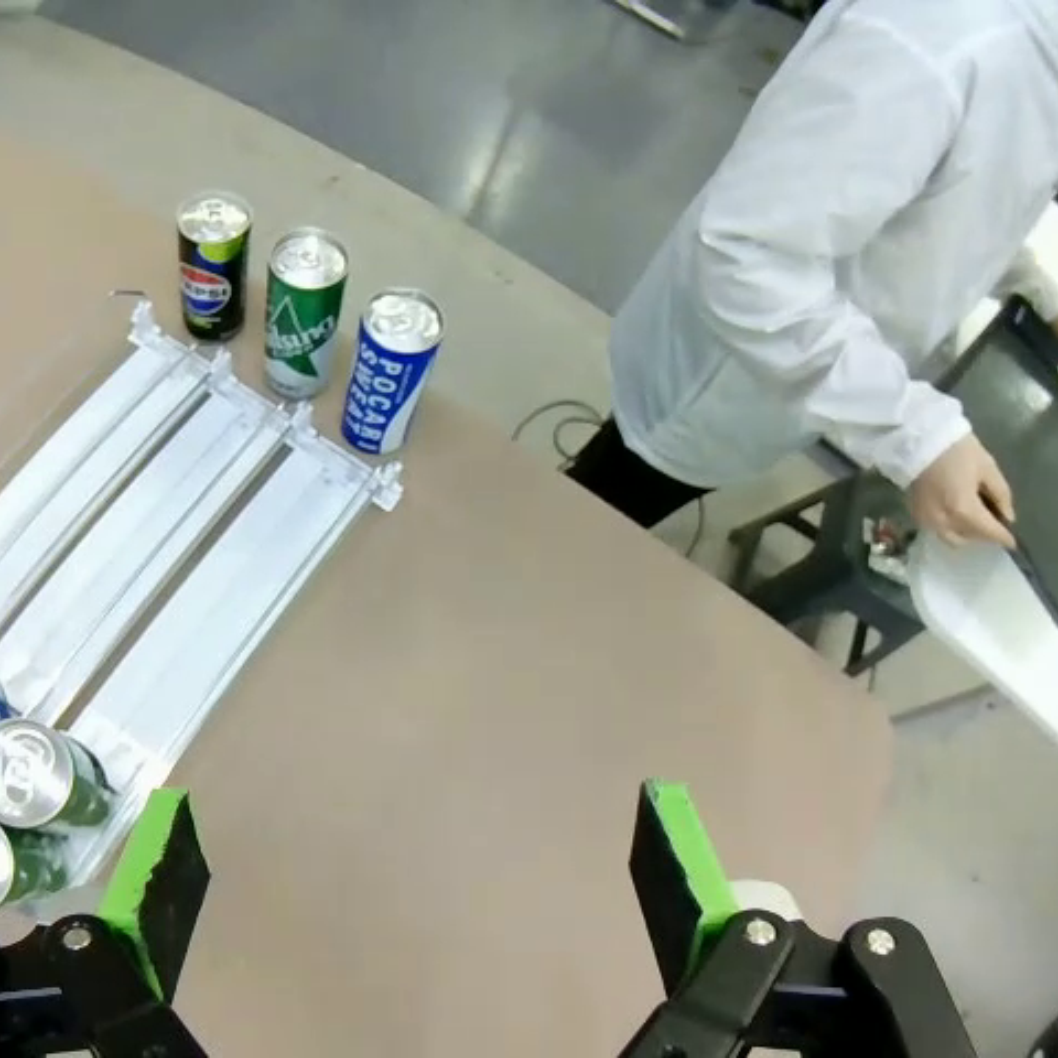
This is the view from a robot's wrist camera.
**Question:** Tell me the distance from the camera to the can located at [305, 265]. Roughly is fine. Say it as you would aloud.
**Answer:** nineteen inches

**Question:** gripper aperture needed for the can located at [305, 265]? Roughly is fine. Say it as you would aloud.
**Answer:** two inches

